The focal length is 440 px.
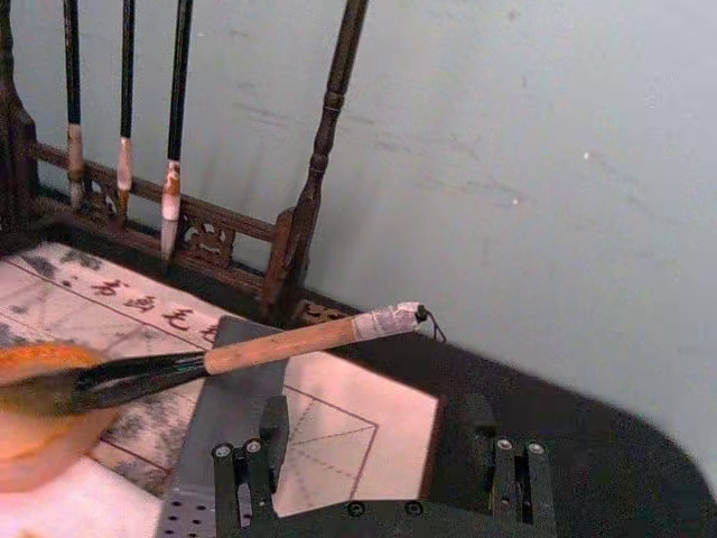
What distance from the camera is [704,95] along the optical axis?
0.310 meters

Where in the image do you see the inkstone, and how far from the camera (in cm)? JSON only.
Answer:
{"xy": [35, 421], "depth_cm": 23.3}

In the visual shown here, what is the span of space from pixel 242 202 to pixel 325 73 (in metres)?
0.155

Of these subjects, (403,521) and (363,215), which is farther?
(363,215)

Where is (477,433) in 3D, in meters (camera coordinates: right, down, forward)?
(0.040, 0.054, 0.145)

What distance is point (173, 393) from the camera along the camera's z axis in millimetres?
299

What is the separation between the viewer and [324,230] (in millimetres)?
441

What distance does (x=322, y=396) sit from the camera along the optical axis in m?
0.332

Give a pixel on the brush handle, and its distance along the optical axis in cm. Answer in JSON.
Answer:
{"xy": [280, 346], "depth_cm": 22.1}

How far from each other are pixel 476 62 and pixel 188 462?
1.099ft

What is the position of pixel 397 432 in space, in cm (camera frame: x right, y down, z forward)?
(3.0, 11.8, 31.9)

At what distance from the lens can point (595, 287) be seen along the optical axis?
15.18 inches

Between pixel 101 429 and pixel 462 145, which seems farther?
pixel 462 145

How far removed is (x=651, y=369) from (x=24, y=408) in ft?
1.572

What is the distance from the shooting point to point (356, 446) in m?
0.300

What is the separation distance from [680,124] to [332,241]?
30.0 cm

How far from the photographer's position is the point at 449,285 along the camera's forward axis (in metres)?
0.425

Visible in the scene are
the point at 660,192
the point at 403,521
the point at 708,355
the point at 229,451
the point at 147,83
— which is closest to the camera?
the point at 403,521

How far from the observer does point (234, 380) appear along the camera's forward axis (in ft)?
0.791
